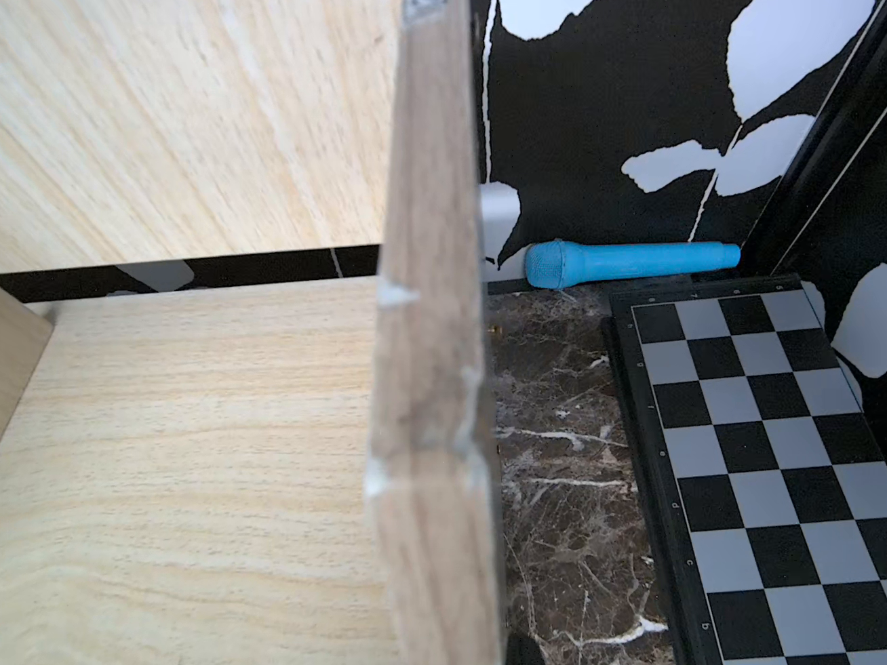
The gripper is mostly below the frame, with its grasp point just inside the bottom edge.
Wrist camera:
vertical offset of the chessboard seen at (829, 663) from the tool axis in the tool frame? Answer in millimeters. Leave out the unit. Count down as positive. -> 193
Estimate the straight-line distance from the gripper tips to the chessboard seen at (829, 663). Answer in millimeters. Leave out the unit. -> 333
